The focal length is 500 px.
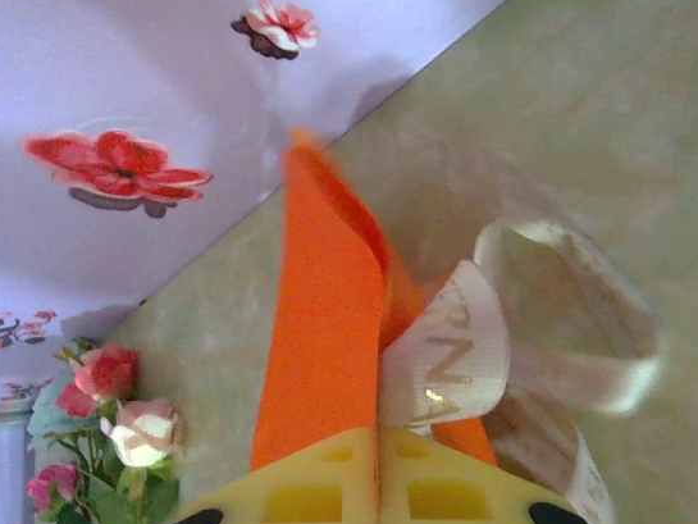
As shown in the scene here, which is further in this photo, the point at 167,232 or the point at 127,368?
the point at 127,368

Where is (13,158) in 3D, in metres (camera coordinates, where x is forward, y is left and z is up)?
(0.310, 0.206, 0.064)

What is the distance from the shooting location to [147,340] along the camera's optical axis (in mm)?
523

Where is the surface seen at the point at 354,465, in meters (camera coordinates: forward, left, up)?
(0.074, -0.001, -0.030)

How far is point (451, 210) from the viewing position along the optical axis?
289mm

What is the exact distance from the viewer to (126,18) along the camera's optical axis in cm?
24.3

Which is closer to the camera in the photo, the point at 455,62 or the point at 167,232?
the point at 455,62

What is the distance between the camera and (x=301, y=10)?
0.26 m

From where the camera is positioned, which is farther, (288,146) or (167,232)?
(167,232)

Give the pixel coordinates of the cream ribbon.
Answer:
(459, 351)

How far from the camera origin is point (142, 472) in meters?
0.45

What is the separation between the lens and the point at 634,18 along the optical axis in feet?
0.76

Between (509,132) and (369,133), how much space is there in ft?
0.34

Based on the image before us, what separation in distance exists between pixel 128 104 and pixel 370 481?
28.5 cm

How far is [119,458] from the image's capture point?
44.2cm

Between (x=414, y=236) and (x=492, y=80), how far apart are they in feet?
0.33

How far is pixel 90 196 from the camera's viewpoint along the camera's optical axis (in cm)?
36.2

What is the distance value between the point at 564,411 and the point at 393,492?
7.50 inches
